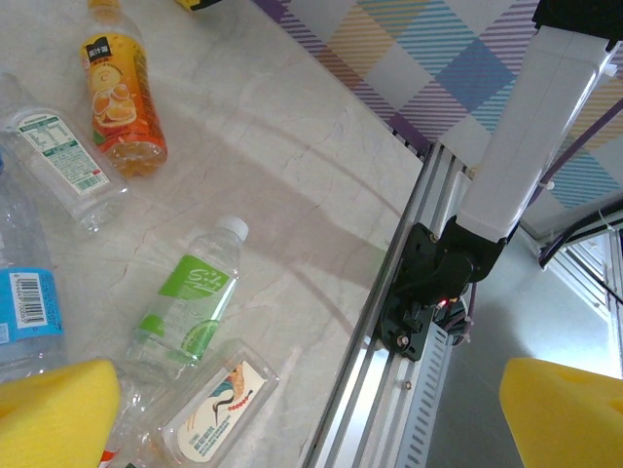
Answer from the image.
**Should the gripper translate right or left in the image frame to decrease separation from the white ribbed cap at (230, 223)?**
left

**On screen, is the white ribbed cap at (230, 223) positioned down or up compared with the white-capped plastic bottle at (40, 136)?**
down

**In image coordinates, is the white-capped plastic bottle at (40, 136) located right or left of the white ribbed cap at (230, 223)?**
left

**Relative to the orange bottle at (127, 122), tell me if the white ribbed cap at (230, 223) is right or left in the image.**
right

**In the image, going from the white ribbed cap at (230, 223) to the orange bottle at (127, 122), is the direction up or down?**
up

